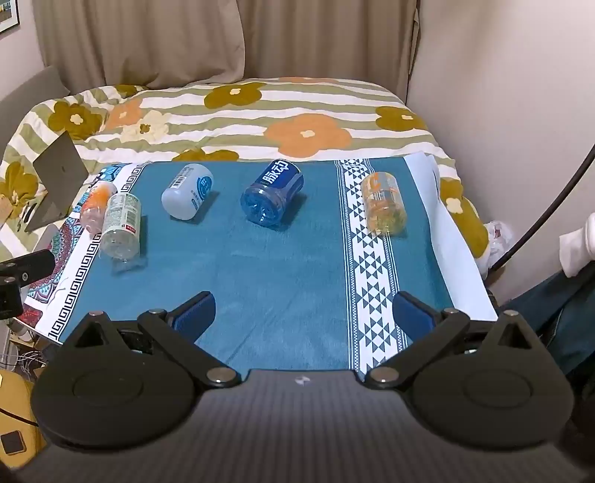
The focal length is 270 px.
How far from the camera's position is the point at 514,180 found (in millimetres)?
654

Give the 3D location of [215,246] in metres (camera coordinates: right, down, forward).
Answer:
(-0.119, 0.025, 0.374)

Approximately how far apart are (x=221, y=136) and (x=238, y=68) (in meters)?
0.542

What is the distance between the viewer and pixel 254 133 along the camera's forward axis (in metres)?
0.903

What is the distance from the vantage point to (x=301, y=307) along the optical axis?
0.318 meters

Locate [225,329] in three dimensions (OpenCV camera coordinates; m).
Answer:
(-0.087, 0.117, 0.297)

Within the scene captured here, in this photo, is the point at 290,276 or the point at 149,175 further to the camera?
the point at 149,175

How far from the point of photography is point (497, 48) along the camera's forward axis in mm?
593

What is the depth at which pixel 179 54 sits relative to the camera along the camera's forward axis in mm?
1175

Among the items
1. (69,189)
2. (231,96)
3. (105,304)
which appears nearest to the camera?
(105,304)

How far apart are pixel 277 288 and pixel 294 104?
0.886 meters

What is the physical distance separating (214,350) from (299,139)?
741mm

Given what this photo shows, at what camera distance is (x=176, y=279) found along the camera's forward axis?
33.7cm

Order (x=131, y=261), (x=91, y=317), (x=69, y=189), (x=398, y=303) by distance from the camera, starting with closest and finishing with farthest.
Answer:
1. (x=91, y=317)
2. (x=398, y=303)
3. (x=131, y=261)
4. (x=69, y=189)

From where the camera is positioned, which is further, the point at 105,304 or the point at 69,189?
the point at 69,189

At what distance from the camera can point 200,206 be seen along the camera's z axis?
0.400m

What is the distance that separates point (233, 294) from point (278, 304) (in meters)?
0.058

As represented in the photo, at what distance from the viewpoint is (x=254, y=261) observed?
0.360 meters

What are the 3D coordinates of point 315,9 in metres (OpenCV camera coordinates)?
(0.077, -1.110, 1.079)

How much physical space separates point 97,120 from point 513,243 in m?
1.804

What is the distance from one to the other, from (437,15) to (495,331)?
1392 millimetres

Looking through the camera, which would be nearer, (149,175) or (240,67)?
(149,175)

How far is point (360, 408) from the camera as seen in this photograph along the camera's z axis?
0.045 m
